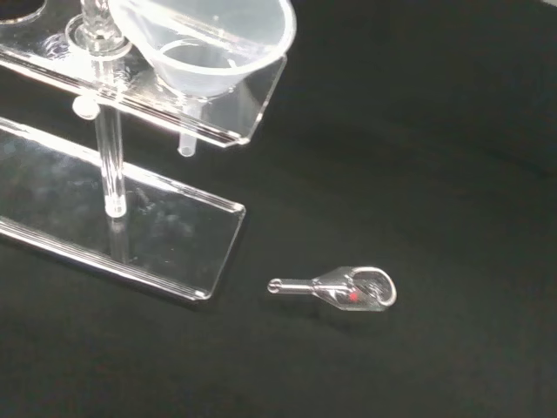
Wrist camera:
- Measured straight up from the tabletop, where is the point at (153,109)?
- 0.183 m.
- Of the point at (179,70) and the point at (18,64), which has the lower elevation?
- The point at (18,64).
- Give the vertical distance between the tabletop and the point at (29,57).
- 0.184 m.
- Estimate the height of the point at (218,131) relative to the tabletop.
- 0.186 m.
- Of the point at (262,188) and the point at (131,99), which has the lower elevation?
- The point at (262,188).
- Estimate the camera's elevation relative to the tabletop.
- 0.400 m.
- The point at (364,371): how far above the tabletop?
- 0.000 m.
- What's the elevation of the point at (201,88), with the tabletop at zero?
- 0.200 m.
